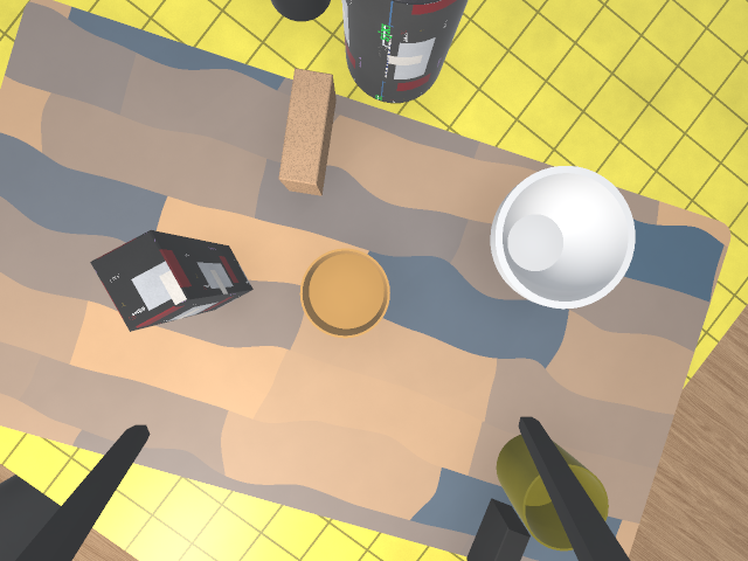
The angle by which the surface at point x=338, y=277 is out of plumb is 90 deg.
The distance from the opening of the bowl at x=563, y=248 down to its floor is 4 cm.
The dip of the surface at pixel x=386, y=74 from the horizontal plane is 90 deg.
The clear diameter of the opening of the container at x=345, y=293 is 6 cm.
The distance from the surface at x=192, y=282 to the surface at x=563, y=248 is 26 cm.
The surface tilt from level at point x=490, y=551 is 90 deg.
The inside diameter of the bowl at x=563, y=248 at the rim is 8 cm.
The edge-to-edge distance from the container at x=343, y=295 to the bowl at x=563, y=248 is 7 cm.
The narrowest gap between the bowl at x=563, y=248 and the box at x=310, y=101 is 12 cm.
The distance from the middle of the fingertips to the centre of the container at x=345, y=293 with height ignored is 3 cm.
